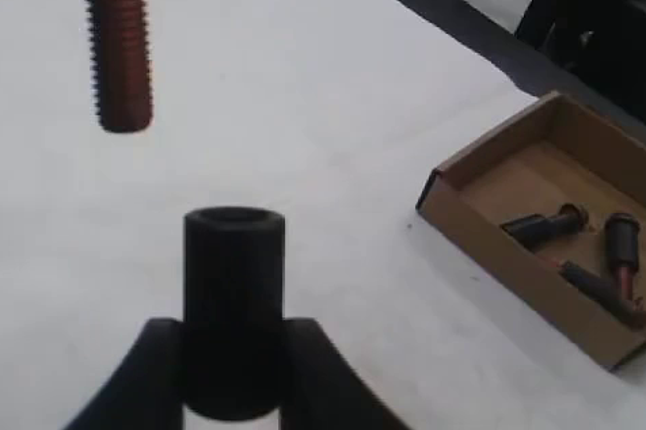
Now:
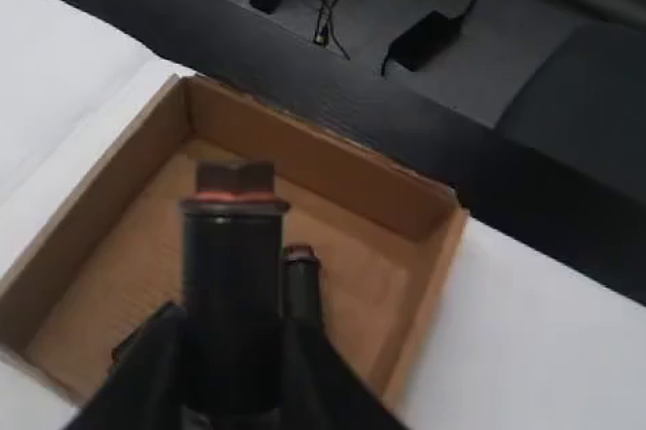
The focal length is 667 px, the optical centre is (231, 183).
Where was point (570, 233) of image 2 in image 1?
out of view
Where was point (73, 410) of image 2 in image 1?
[463, 253]
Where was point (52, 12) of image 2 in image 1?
[448, 44]
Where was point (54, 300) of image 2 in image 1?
[456, 192]
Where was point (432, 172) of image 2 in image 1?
out of view
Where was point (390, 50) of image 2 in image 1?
hidden
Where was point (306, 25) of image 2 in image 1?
hidden
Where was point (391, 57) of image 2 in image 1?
hidden
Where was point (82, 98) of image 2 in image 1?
[467, 96]
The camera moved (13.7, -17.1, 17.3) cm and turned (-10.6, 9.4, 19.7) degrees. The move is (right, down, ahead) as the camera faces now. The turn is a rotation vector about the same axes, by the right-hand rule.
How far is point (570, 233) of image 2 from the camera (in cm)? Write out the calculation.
Match in image 1: out of view, so can't triangulate
Depth by eye ≈ 34.5 cm
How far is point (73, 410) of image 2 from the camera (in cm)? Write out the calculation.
Match in image 1: (463, 253)
Lens distortion: small
Without the rotation = (463, 253) rotated by (10.6, -9.4, -19.7) degrees = (338, 70)
Shift in y = 70 − 410 = -340 px
Pixels from centre = 70 − 183 = -113 px
Depth = (focal length × move down − pixels from centre × move ahead) ÷ shift = (667 × (-17.1) − (-113) × 17.3) ÷ (-340) = (-11405.7 − (-1954.9)) ÷ (-340) = -9450.8 ÷ (-340) = 27.8 cm
